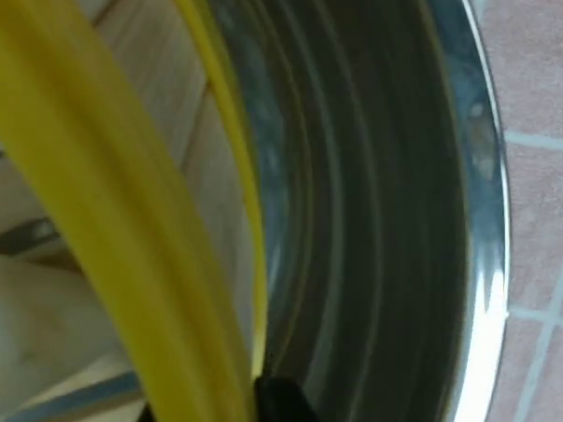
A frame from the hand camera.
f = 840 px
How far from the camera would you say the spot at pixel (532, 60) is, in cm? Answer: 20.8 cm.
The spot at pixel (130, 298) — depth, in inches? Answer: 2.9 in.
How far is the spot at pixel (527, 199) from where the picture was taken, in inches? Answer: 8.7 in.
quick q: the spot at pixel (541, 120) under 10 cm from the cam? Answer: No.
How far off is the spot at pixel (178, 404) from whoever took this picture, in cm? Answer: 7.8 cm.
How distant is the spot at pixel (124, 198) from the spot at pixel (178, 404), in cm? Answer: 2.1 cm.
